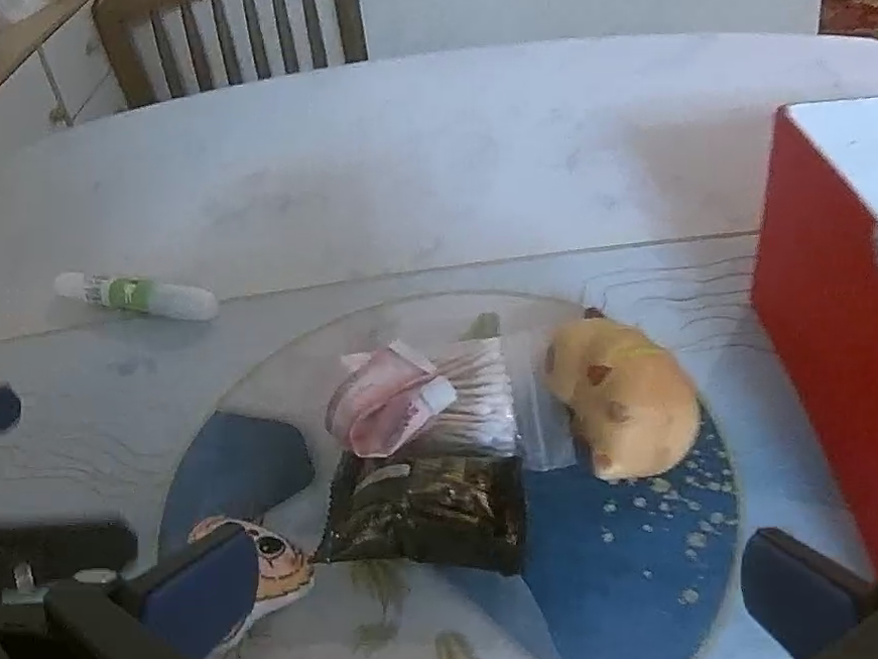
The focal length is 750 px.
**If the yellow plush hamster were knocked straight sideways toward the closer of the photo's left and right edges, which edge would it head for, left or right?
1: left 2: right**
2: right

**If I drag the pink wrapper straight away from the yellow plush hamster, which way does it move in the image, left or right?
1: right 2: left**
2: left

